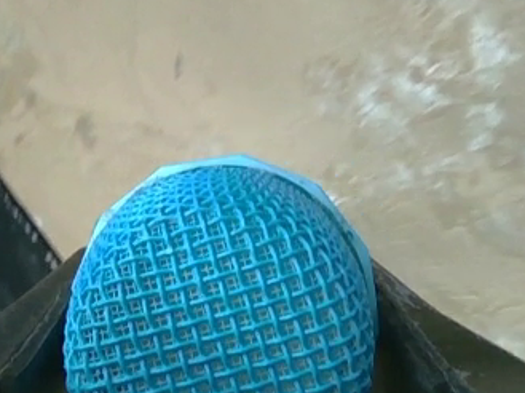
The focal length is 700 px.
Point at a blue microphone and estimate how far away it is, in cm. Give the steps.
Location: (222, 293)
Edge pixels: (66, 326), (375, 326)
Apparent size = 375 - 66 = 309 px
True size ≈ 4.4 cm
Distance = focal length × true size / apparent size = 700 × 4.4 / 309 = 10.0 cm
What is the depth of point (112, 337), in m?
0.096
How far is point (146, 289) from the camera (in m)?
0.098
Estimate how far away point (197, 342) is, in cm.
9.6
